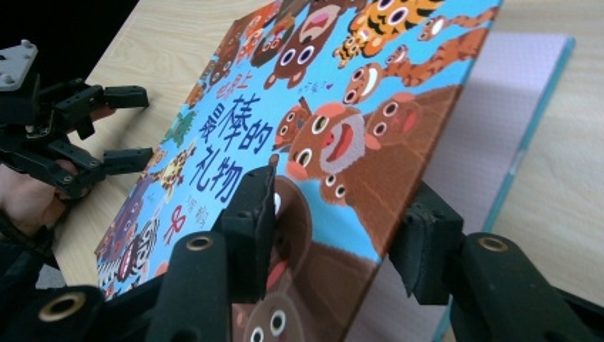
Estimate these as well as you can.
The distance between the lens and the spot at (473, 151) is six inches.
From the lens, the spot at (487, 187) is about six inches away.
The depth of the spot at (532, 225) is five inches.
